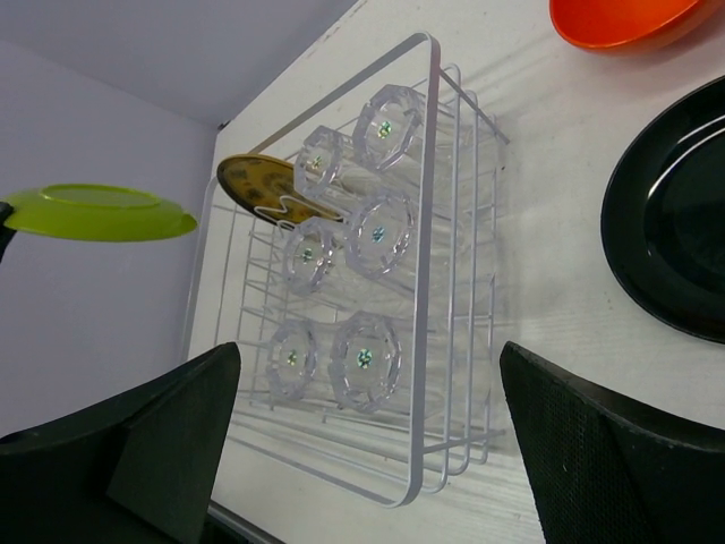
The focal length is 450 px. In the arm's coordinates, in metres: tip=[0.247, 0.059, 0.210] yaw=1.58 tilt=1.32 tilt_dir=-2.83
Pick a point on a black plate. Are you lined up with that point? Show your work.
Black plate: at (663, 210)
Where the gripper would land if lowered straight down: (621, 370)
Error right in the picture ≈ 0.042 m
Error up in the picture ≈ 0.091 m
Picture right, in the arm's axes = (cos(yaw), sin(yaw)) = (cos(1.58), sin(1.58)) = (-0.009, 1.000)
Picture up, in the arm's axes = (-sin(yaw), cos(yaw)) = (-1.000, -0.009)
Move = error right × picture right + error up × picture up = 0.042 × (-0.009, 1.000) + 0.091 × (-1.000, -0.009) = (-0.091, 0.041) m
Goal = tip + move = (0.247, 0.059) + (-0.091, 0.041) = (0.156, 0.100) m
Distance to move = √((-0.091)² + 0.041²) = 0.100 m
Lined up (within 0.02 m)? 0.100 ≥ 0.02, so no
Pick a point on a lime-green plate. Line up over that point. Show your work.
Lime-green plate: at (76, 212)
Where the gripper would land if lowered straight down: (621, 370)
Error right in the picture ≈ -0.239 m
Error up in the picture ≈ 0.112 m
Picture right, in the arm's axes = (cos(yaw), sin(yaw)) = (cos(1.58), sin(1.58)) = (-0.009, 1.000)
Picture up, in the arm's axes = (-sin(yaw), cos(yaw)) = (-1.000, -0.009)
Move = error right × picture right + error up × picture up = -0.239 × (-0.009, 1.000) + 0.112 × (-1.000, -0.009) = (-0.110, -0.240) m
Goal = tip + move = (0.247, 0.059) + (-0.110, -0.240) = (0.137, -0.181) m
Distance to move = √((-0.110)² + (-0.240)²) = 0.264 m
Lined up before the move (within 0.02 m)? 0.264 ≥ 0.02, so no
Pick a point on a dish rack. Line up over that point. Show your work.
Dish rack: at (386, 456)
Where the gripper would land if lowered straight down: (621, 370)
Error right in the picture ≈ -0.208 m
Error up in the picture ≈ -0.060 m
Picture right, in the arm's axes = (cos(yaw), sin(yaw)) = (cos(1.58), sin(1.58)) = (-0.009, 1.000)
Picture up, in the arm's axes = (-sin(yaw), cos(yaw)) = (-1.000, -0.009)
Move = error right × picture right + error up × picture up = -0.208 × (-0.009, 1.000) + (-0.060) × (-1.000, -0.009) = (0.062, -0.207) m
Goal = tip + move = (0.247, 0.059) + (0.062, -0.207) = (0.309, -0.148) m
Distance to move = √(0.062² + (-0.207)²) = 0.216 m
Lined up before the move (within 0.02 m)? 0.216 ≥ 0.02, so no
